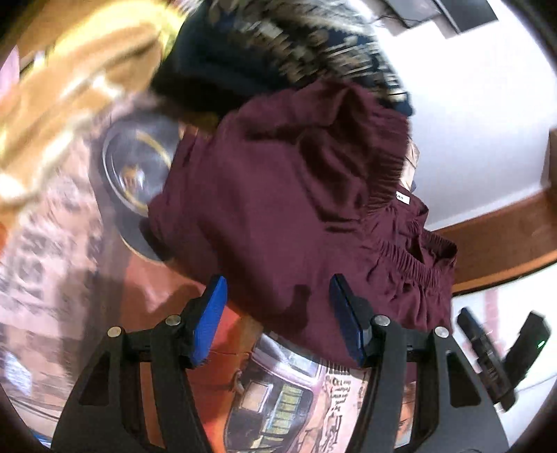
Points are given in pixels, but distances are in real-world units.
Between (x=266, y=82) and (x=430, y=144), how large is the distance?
1699mm

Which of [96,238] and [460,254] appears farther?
[460,254]

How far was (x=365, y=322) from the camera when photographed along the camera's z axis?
0.07 m

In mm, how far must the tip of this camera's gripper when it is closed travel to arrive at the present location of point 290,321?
33

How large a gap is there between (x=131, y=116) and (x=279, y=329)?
24.4cm

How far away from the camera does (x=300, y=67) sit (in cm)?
14.0

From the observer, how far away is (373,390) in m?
0.04

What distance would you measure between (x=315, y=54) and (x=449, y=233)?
239.7 centimetres

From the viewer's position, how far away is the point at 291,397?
13.3cm

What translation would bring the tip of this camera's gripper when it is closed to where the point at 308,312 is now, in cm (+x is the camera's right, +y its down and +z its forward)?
(2.1, 2.6, 0.8)

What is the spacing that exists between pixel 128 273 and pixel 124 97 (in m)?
0.18

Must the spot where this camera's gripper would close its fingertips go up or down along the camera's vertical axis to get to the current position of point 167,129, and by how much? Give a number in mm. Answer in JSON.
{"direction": "up", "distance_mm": 137}

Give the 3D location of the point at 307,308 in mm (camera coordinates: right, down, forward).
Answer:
(19, 58, 139)

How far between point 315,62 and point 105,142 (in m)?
0.20

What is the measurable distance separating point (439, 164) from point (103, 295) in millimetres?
2021

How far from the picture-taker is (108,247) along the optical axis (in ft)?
0.45

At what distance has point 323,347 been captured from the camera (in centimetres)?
13.6

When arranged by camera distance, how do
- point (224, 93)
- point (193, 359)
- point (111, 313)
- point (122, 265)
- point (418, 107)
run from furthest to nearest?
point (418, 107), point (224, 93), point (122, 265), point (111, 313), point (193, 359)

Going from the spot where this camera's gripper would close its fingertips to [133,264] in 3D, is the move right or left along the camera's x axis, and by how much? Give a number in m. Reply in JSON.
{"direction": "left", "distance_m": 0.120}

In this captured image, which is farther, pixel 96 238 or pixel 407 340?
pixel 96 238

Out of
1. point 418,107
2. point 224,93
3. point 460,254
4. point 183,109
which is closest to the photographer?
point 224,93

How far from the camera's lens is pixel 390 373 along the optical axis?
45 mm

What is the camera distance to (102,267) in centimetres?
12.9

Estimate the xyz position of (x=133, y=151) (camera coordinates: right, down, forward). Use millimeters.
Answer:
(-140, -71, 162)

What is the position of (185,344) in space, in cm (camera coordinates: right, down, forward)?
(-3.4, 4.3, 6.2)

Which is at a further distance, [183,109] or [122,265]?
[183,109]

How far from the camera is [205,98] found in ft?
0.62
